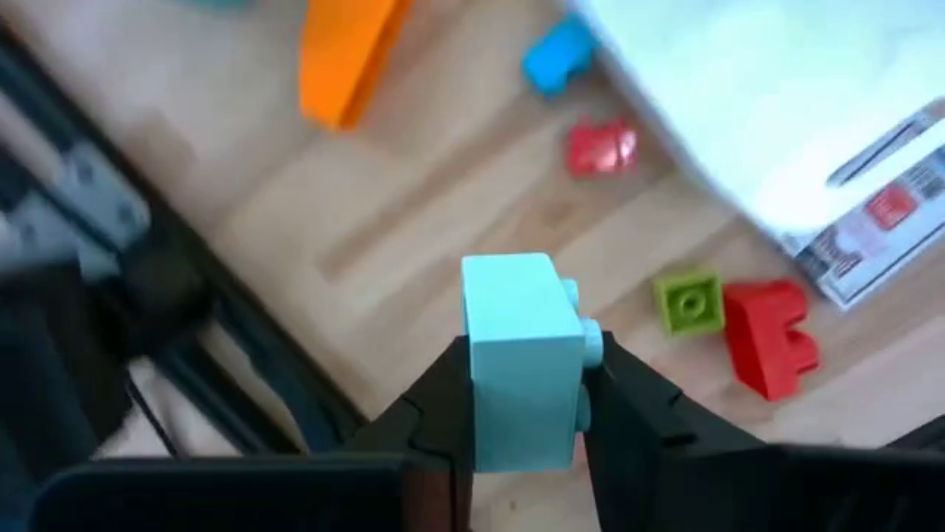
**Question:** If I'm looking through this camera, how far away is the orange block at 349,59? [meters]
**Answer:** 0.237m

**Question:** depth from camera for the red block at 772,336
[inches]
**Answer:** 10.3in

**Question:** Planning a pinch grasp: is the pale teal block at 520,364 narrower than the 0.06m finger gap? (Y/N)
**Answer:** Y

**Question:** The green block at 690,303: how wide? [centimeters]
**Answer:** 3.5cm

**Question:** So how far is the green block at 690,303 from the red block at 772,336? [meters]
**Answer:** 0.045m

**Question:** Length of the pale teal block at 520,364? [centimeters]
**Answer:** 4.6cm

